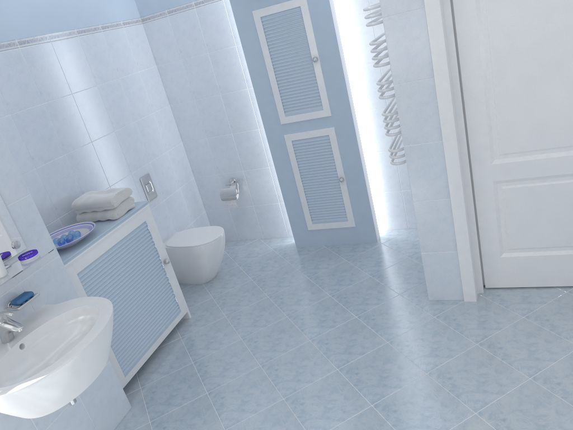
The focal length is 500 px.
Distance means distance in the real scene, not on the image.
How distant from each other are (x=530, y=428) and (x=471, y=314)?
83 centimetres

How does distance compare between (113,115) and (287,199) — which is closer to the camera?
(113,115)

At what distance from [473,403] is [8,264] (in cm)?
218

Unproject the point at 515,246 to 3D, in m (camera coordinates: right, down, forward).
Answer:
(1.31, 0.18, 2.84)

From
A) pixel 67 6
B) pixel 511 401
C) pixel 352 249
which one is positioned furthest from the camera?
pixel 352 249

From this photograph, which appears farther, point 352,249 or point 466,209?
point 352,249

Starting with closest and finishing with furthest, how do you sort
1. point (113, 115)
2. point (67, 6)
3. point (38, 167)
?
1. point (38, 167)
2. point (67, 6)
3. point (113, 115)

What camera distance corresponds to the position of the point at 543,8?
2.30m

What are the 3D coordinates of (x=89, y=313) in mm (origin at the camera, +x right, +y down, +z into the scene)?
(-894, 446, 2256)

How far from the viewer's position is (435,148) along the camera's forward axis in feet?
8.64

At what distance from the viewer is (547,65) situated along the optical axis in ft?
7.86

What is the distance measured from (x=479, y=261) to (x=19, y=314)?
7.99 ft

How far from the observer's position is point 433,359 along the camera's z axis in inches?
102

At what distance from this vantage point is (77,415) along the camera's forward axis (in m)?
2.48

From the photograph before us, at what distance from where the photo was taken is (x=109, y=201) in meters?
2.95

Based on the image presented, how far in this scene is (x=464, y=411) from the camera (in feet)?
7.32

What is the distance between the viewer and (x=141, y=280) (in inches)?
124

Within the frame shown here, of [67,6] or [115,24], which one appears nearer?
[67,6]

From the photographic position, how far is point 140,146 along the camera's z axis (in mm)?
3850

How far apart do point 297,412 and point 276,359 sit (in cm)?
46

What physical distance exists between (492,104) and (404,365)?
4.68 feet

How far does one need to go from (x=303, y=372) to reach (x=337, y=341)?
0.30 metres

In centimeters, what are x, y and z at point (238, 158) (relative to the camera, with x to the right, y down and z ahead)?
(-41, -48, 424)
